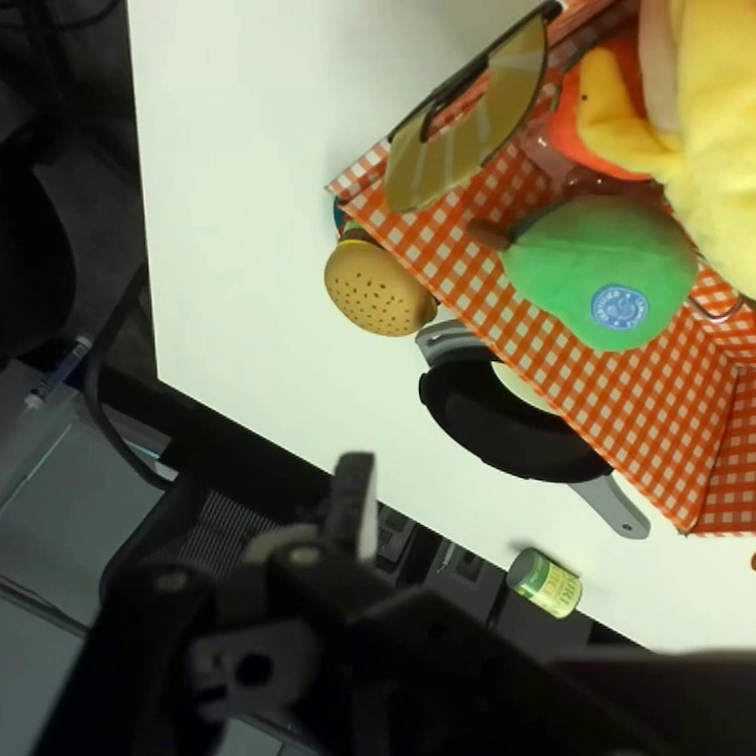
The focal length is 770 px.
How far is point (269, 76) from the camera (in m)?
0.406
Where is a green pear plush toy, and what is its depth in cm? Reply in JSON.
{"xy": [599, 253], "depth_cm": 29.9}
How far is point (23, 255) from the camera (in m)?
1.394
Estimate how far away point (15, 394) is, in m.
2.809
